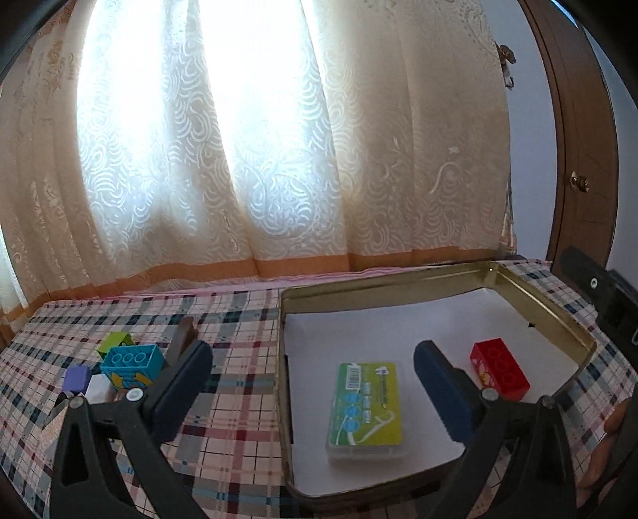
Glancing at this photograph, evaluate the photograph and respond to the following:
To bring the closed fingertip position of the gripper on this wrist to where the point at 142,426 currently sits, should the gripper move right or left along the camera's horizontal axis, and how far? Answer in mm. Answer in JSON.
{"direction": "left", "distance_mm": 49}

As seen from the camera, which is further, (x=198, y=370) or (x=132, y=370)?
(x=132, y=370)

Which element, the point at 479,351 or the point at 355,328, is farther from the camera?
the point at 355,328

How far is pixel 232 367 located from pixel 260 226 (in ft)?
0.656

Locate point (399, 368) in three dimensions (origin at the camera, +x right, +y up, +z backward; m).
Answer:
(0.077, -0.084, -0.195)

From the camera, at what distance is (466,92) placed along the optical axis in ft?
0.772

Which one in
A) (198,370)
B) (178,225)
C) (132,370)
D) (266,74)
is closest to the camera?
(198,370)

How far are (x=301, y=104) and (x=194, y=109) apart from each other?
0.137m

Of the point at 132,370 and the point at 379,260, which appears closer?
the point at 132,370

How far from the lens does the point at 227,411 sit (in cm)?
17.2

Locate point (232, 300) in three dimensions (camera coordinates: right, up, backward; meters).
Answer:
(-0.111, -0.038, -0.328)

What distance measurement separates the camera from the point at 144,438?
43 millimetres

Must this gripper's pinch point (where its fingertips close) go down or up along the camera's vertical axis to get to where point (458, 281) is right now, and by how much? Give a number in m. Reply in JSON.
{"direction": "up", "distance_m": 0.024}

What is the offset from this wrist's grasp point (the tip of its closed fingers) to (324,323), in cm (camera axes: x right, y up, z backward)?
(1.3, -1.8, -12.2)

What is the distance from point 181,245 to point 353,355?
1.007ft

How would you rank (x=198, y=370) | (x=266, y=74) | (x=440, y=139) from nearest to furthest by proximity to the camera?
(x=198, y=370)
(x=266, y=74)
(x=440, y=139)

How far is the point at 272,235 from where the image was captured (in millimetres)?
343

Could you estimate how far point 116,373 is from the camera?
0.516 feet

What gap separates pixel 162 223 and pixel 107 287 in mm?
185

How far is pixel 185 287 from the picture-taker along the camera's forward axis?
374 mm

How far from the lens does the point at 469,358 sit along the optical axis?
0.615 feet

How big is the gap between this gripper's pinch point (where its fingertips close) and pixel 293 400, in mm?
81

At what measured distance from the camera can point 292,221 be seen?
33.1cm

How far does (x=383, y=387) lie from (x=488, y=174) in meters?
0.380

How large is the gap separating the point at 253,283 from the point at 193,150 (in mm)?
212

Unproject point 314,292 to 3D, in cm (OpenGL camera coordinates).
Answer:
(0.3, -2.0, -25.6)

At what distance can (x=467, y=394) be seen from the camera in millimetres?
64
